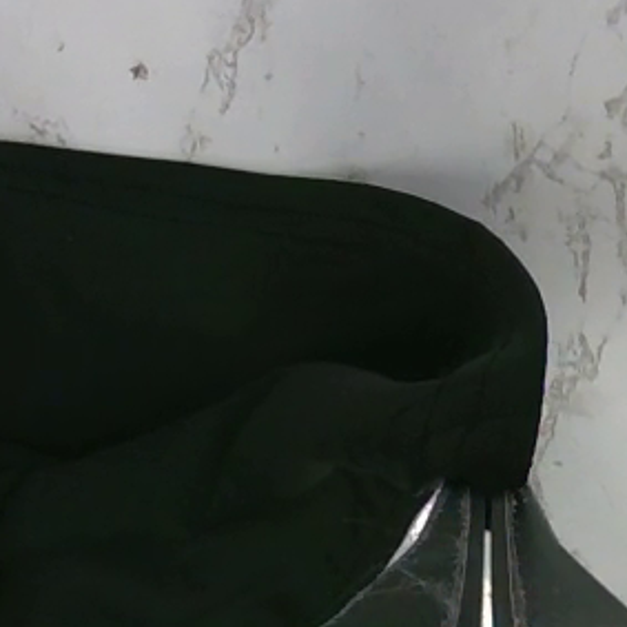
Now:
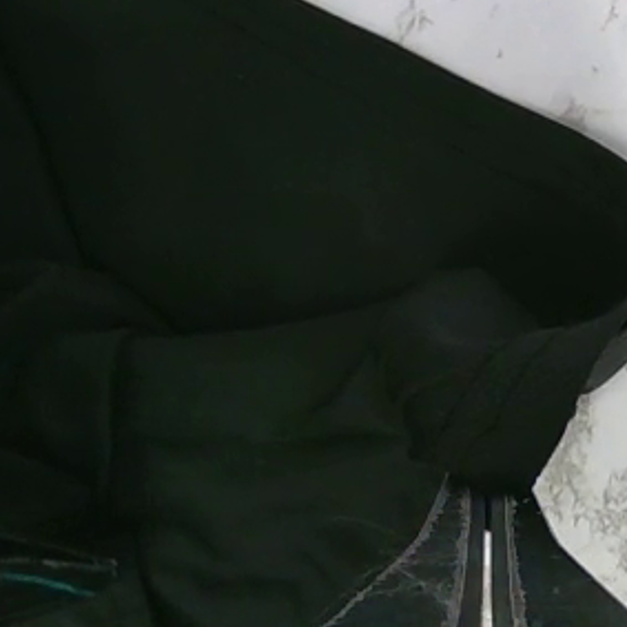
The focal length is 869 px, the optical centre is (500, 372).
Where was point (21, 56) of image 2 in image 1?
out of view
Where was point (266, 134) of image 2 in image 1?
[100, 282]
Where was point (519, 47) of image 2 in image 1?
[291, 136]
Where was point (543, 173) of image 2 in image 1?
[346, 239]
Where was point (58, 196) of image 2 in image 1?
out of view
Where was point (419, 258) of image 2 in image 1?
[266, 347]
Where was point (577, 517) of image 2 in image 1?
hidden
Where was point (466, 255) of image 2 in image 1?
[305, 332]
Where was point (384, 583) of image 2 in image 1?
on the gripper
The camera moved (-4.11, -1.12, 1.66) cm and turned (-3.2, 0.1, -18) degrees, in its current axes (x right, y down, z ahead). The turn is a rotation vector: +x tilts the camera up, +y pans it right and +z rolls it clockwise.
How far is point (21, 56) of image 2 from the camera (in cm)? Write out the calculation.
In image 1: out of view, so can't triangulate
Estimated depth ≈ 25.8 cm
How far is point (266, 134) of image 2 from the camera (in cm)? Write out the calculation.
In image 1: (100, 282)
Lens distortion: small
Corrected for the turn = (100, 282) rotated by (3.2, -0.1, 18) degrees = (149, 112)
Parallax in x = 149 - 266 = -117 px
Pixels from centre = 149 - 500 = -351 px
Depth = (focal length × move right - pixels from centre × move ahead) / parallax = (869 × (-4.11) - (-351) × 1.66) / (-117) = (-3571.59 - (-582.66)) / (-117) = -2988.93 / (-117) = 25.5 cm
